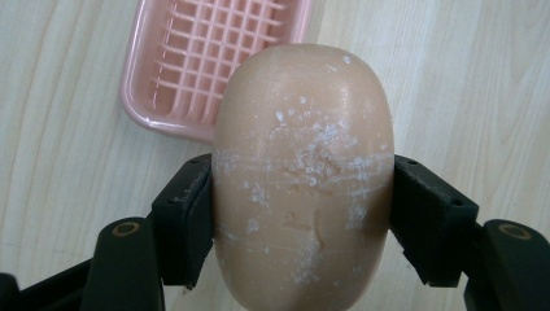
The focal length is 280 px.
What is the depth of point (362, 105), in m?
0.07
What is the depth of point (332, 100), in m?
0.07
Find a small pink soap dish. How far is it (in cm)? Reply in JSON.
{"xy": [195, 35], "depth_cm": 16.5}
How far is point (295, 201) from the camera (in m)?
0.07
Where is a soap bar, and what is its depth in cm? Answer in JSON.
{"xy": [302, 156], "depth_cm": 7.2}
